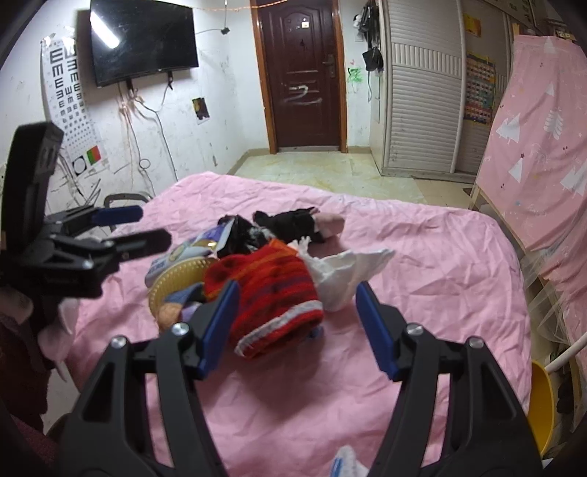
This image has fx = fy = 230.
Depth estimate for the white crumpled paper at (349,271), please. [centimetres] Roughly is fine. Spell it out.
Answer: Sixteen centimetres.
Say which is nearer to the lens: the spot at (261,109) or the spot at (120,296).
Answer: The spot at (120,296).
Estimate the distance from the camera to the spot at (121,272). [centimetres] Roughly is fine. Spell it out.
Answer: Twenty-two centimetres.
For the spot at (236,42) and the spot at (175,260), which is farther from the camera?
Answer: The spot at (236,42).
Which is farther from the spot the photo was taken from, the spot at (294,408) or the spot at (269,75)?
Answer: The spot at (269,75).
